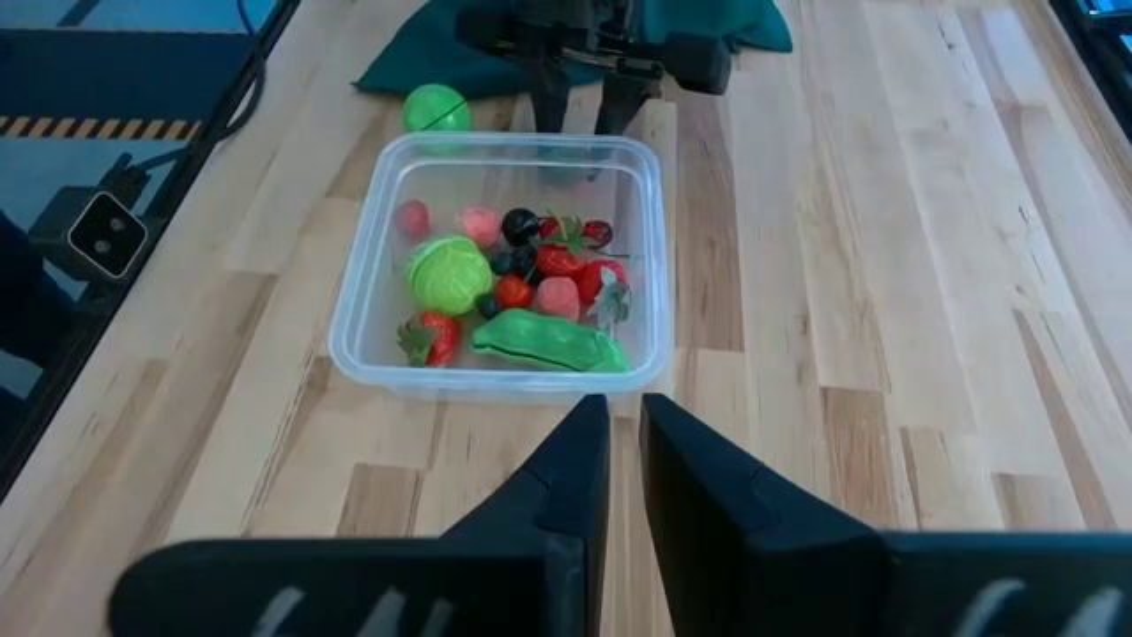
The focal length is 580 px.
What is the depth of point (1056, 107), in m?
0.475
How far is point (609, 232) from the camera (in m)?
0.385
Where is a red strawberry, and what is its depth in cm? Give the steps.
Position in the image: (430, 330)
Edges: (398, 338), (460, 338)
Size in the image = 460 - 398 = 62 px
Actual size ~ 3.7 cm
Depth = focal length * actual size / size in the image = 580 * 3.7 / 62 = 34.6 cm
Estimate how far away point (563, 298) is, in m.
0.342
